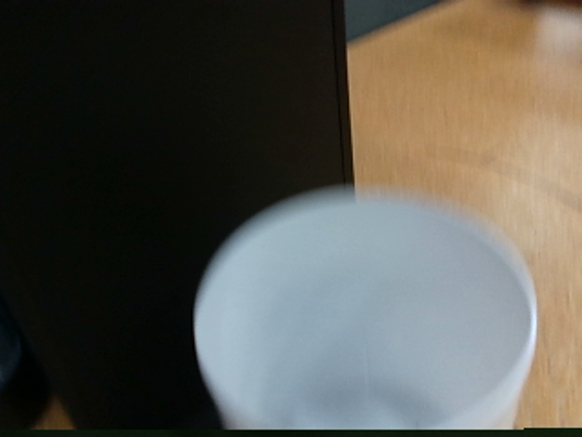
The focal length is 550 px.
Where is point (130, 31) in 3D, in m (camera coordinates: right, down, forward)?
(-0.039, -0.042, 0.127)

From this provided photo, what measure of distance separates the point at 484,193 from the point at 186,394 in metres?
0.23

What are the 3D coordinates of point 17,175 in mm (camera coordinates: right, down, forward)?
(-64, -10, 128)

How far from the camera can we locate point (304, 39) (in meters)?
0.15

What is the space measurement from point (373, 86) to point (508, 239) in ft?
0.73

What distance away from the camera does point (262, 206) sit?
17.6cm

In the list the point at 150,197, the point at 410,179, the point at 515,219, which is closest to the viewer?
the point at 150,197

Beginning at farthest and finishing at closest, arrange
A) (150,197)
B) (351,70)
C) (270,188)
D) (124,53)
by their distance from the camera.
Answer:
1. (351,70)
2. (270,188)
3. (150,197)
4. (124,53)

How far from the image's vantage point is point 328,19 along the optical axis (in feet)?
0.51

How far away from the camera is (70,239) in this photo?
0.467 ft

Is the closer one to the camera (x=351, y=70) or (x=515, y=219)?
(x=515, y=219)

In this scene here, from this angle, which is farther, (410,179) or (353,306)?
(410,179)

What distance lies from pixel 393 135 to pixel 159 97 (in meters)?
0.29

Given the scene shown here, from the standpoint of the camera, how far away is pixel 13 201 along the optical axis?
0.13 m

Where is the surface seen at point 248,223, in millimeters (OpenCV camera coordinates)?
(-16, 2, 175)

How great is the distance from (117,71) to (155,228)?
45 millimetres

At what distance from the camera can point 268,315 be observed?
0.15 meters

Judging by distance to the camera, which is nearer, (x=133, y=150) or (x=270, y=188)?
(x=133, y=150)

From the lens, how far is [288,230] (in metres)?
0.15

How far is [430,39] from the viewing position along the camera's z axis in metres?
0.56

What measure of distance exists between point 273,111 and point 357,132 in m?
0.27

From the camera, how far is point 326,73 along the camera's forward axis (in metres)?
0.17
